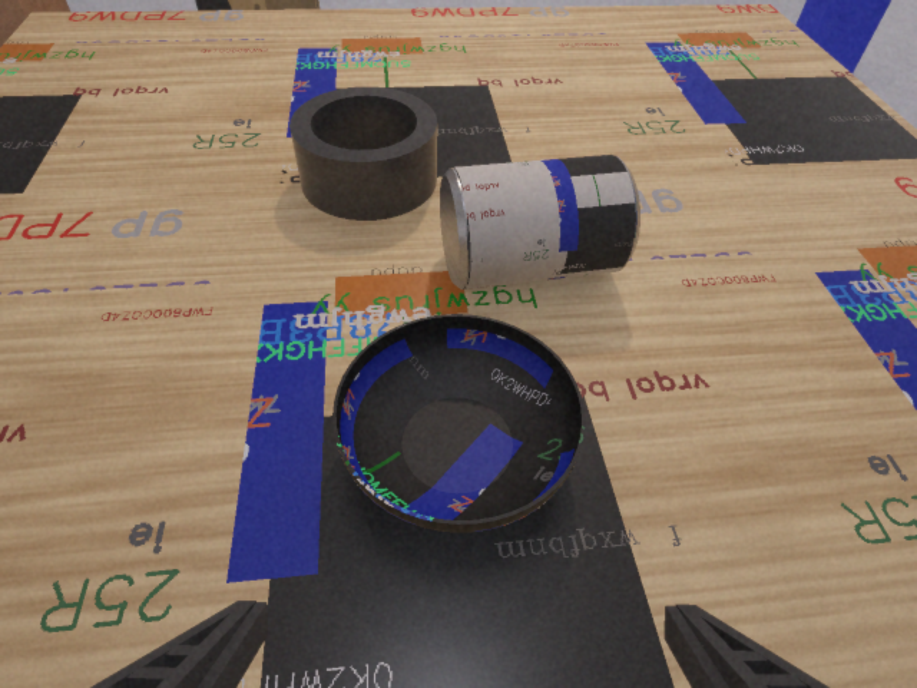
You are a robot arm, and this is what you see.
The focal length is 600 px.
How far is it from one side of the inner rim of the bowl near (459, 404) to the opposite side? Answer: 12 cm
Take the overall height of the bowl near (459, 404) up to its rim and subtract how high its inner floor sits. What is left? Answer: 3 cm
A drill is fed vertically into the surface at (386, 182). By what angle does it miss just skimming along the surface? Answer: 0°
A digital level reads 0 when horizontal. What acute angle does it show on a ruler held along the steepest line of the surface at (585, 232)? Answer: 65°
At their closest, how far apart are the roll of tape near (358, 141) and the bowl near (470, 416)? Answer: 14 cm
